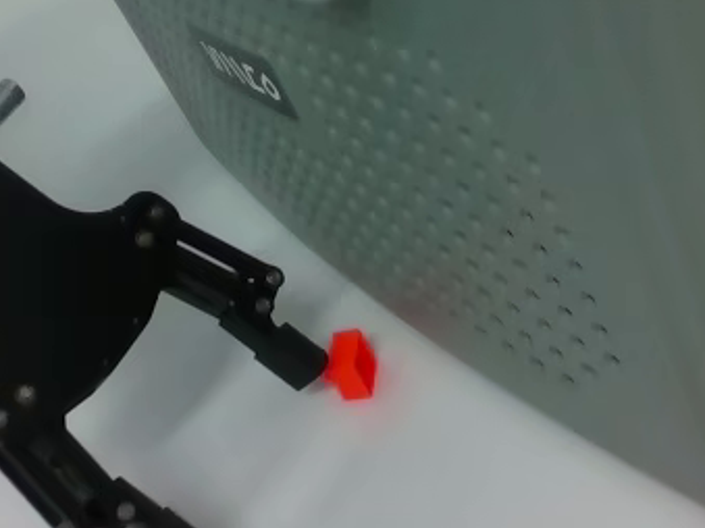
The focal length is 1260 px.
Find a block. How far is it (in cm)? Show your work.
Pixel: (350, 368)
Edges: (349, 329), (349, 400)
Size in pixels = 400 - 329 = 71 px
Physical size ≈ 2.2 cm
Distance = focal length · physical size / size in pixels = 1260 · 2.2 / 71 = 39.0 cm
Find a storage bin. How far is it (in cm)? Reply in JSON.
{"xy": [658, 192], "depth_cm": 22.3}
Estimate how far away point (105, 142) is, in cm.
56.7
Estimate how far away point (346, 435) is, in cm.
38.1
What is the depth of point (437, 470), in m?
0.357
